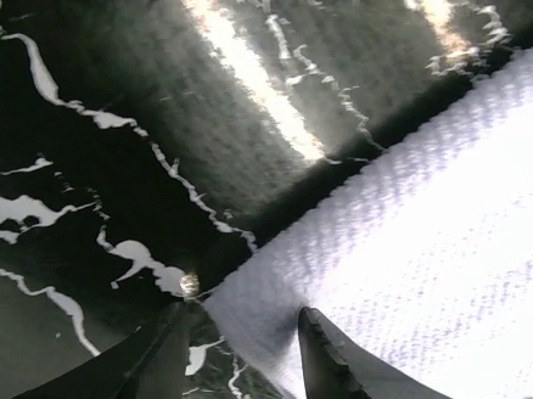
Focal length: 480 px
Question: Which way is the towel at <473, 258> from the fingertips, left or right, and how far, in centimeters? Round it. Reply in plain English.
Answer: Centering the tool tip on the towel at <473, 258> calls for a sideways translation of 8 centimetres to the right.

Question: If the hand keeps moving straight where it points, how far until the fingertips are level with the towel at <473, 258>, in centimeters? Round it. Reply in plain English.
Answer: Moving straight along its axis, the tool tip reaches the level of the towel at <473, 258> after 3 centimetres.

